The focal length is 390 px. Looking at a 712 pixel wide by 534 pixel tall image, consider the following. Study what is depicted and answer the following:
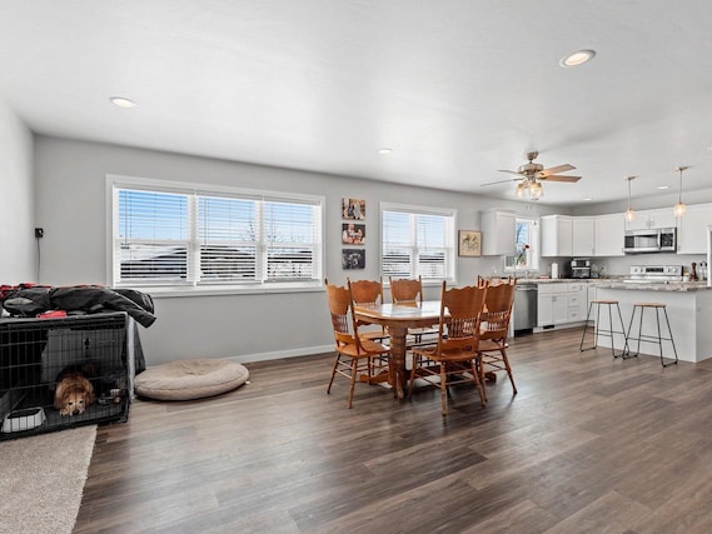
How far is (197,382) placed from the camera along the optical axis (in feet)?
11.5

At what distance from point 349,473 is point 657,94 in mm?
3455

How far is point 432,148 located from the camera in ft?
14.1

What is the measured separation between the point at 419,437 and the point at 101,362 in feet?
8.87

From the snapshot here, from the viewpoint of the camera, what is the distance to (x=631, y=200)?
25.0 feet

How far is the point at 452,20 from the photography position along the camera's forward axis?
205cm

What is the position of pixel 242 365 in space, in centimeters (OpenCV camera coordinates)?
(-128, 110, 431)

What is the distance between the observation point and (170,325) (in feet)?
14.1

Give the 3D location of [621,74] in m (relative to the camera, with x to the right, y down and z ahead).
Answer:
(1.78, -1.29, 2.64)

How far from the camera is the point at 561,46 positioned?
7.55 feet

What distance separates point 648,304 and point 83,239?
6.61 meters

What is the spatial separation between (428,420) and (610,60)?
9.00 ft

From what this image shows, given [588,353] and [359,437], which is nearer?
[359,437]

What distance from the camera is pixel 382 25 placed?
2094 mm

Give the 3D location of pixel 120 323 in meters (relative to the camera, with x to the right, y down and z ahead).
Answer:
(-1.87, 0.45, 3.05)

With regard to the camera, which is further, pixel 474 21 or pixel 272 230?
pixel 272 230

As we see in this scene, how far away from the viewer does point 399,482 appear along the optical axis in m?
2.15

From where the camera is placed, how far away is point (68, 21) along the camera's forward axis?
6.67 feet

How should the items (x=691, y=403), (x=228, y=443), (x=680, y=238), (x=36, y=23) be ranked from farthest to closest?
(x=680, y=238) > (x=691, y=403) > (x=228, y=443) > (x=36, y=23)

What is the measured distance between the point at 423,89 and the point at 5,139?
126 inches

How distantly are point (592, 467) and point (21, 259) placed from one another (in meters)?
4.55

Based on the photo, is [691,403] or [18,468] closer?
[18,468]

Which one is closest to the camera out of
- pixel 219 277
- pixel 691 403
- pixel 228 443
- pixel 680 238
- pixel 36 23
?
pixel 36 23
